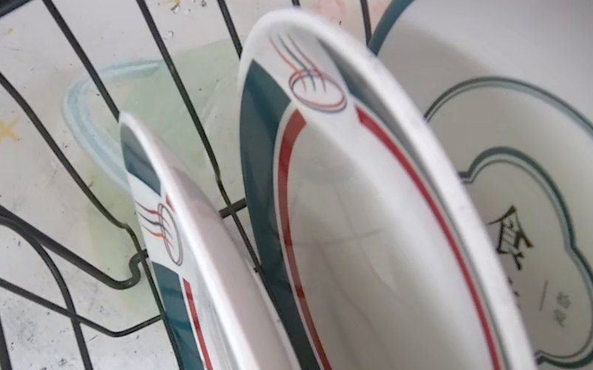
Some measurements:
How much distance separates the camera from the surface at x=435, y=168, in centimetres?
9.0 cm.

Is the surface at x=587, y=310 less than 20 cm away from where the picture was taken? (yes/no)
Yes.

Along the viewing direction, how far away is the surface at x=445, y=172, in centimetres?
8.9 cm.

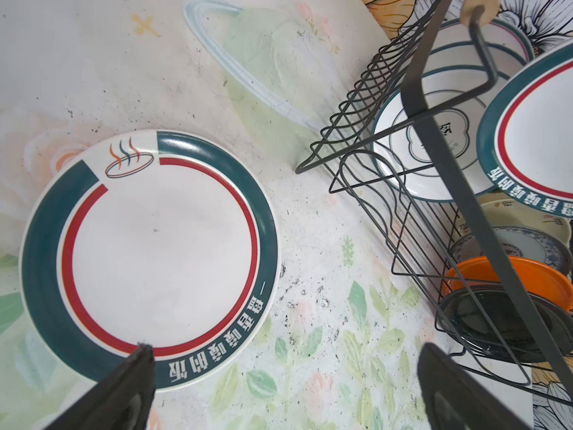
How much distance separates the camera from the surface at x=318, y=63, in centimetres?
36.1 cm.

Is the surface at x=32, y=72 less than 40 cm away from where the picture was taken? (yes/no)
Yes.

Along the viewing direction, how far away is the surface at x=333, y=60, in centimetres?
38.1 cm.

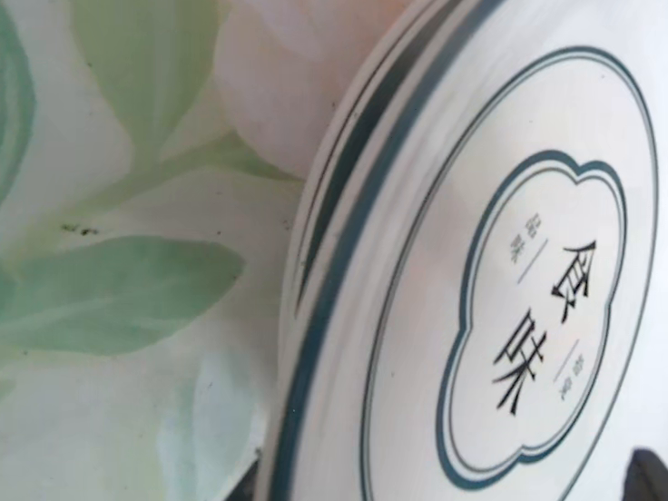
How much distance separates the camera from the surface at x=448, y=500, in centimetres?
13.9 cm.

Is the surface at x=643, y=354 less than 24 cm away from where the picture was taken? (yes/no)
Yes.

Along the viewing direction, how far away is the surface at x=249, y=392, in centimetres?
15.2 cm.

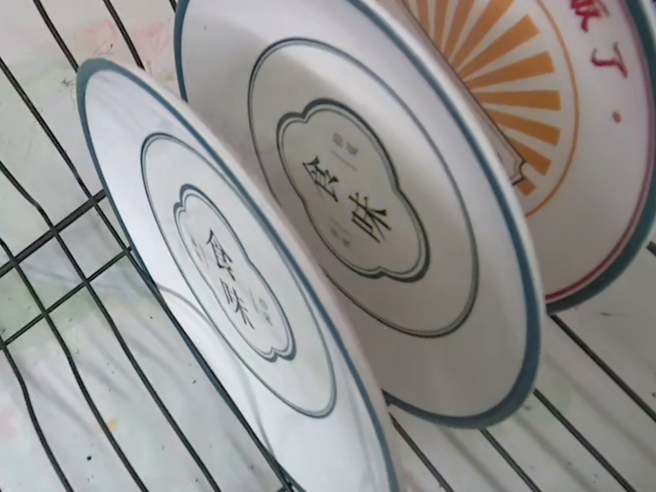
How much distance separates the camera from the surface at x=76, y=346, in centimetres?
28.3 cm.

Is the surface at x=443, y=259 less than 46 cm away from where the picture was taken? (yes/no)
Yes.

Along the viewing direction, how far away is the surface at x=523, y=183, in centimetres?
21.7 cm.

